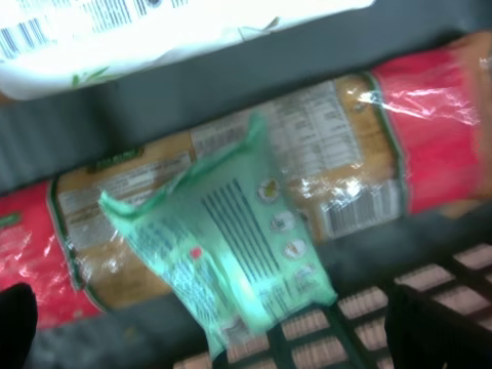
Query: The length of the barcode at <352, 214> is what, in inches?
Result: 1.7
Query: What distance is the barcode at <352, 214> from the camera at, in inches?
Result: 7.3
